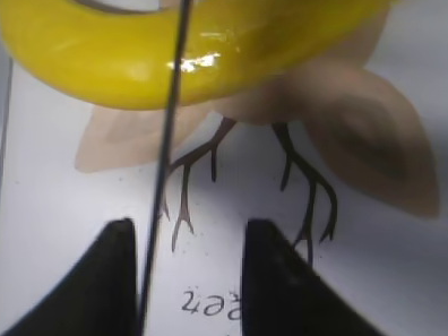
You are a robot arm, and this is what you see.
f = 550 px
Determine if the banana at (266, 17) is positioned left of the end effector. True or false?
false
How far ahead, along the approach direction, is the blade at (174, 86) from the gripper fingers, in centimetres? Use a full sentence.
Ignoring sideways offset, the blade at (174, 86) is ahead of the fingertips along the approach axis by 7.8 centimetres.
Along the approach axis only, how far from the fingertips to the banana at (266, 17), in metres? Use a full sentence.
The banana at (266, 17) lies ahead of the gripper tips, along the gripper axis, by 0.076 metres.
